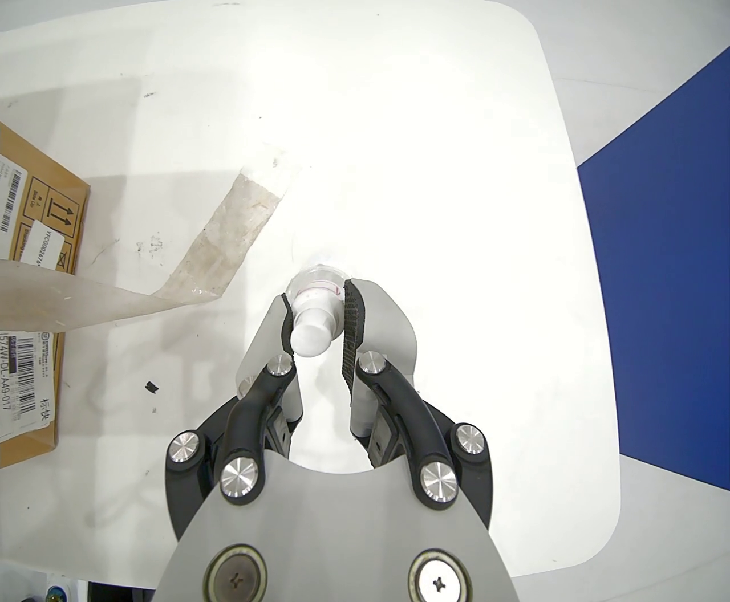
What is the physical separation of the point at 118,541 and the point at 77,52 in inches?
19.32

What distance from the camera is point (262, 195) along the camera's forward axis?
24.9 cm

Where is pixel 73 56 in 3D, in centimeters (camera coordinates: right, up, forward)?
(-29.9, 27.3, 27.6)

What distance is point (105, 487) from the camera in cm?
20.8

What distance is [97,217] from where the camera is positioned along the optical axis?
0.802ft

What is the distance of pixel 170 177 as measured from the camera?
25.2 cm

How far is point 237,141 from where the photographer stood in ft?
0.848

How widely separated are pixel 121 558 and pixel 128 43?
0.496 m

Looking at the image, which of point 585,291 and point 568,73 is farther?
point 568,73

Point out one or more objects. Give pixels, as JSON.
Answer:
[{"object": "white cap", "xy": [312, 335]}]

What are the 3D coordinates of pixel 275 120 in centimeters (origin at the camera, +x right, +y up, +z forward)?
(-6.7, 17.4, 26.2)

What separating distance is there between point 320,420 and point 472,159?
278 millimetres

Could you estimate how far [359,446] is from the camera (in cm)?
21.5

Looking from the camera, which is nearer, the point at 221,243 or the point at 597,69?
the point at 221,243

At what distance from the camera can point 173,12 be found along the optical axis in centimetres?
28.5

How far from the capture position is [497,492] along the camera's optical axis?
21.0cm

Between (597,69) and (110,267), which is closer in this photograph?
(110,267)

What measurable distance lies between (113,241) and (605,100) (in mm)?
1725
